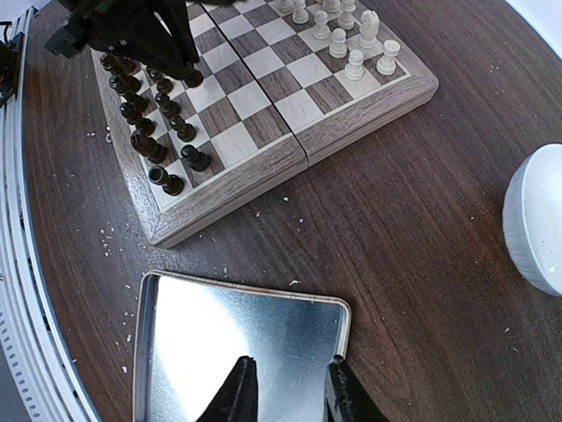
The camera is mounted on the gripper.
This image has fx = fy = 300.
Which has the larger distance to the camera, the spot at pixel [413, 160] or the spot at pixel [183, 155]?
(A) the spot at pixel [183, 155] (B) the spot at pixel [413, 160]
Answer: B
depth check: the spot at pixel [43, 146] vs the spot at pixel [111, 330], which is farther
(A) the spot at pixel [111, 330] (B) the spot at pixel [43, 146]
Answer: B
The spot at pixel [84, 182] further away than the spot at pixel [332, 263]?
(A) No (B) Yes
Answer: B
I want to know how far the spot at pixel [291, 272] is from the spot at pixel [84, 182].
(A) 23.4 cm (B) 11.9 cm (C) 46.3 cm (D) 6.0 cm
Answer: A
Camera distance of the spot at pixel [291, 272]?
(A) 41.4 cm (B) 22.8 cm
Answer: B
